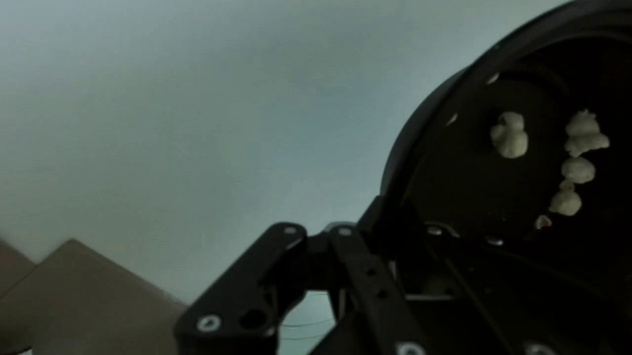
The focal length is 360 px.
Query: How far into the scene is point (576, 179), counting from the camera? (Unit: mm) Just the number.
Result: 187
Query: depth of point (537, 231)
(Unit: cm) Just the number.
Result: 20.1
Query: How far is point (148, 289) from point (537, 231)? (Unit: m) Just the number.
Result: 0.264
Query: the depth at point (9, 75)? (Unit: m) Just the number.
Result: 0.187
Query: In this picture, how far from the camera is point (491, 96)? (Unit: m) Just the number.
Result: 0.166
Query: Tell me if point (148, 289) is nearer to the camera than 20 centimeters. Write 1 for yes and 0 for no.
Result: 0
